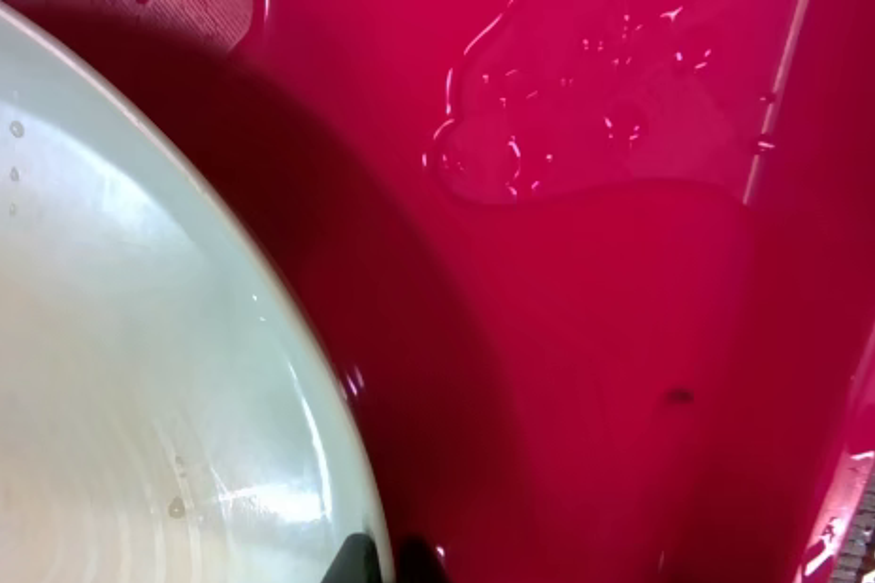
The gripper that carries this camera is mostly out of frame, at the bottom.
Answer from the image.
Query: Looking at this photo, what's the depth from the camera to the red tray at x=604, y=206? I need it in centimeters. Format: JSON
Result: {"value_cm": 8.0}
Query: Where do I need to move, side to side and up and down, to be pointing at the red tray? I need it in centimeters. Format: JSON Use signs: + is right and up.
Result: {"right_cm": 2.9, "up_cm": 5.3}
